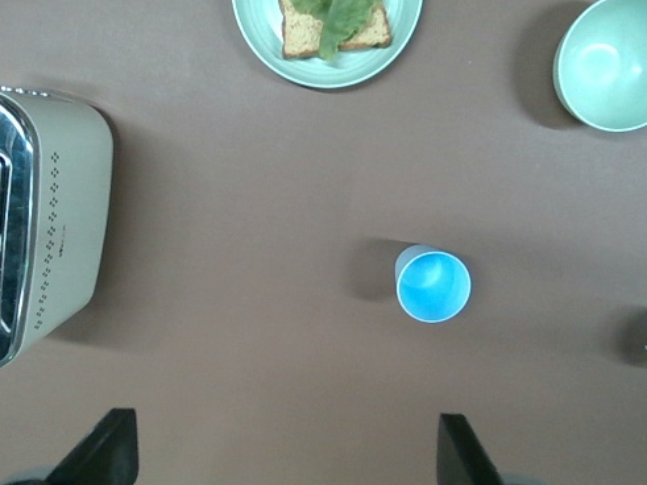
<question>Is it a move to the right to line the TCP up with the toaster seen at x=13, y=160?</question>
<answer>no</answer>
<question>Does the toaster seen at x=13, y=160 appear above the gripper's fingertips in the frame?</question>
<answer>Yes.</answer>
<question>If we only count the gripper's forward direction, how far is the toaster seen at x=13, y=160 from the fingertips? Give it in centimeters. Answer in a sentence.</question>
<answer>Along where the gripper points, the separation between its tips and the toaster seen at x=13, y=160 is 25.9 cm.</answer>
